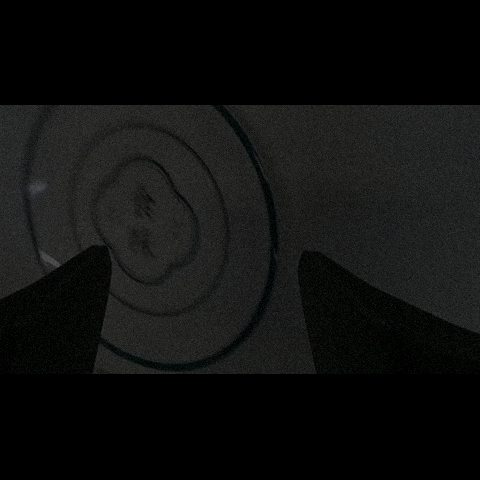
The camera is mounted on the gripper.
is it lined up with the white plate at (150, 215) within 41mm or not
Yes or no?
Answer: no
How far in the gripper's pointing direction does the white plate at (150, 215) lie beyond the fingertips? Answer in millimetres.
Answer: 82
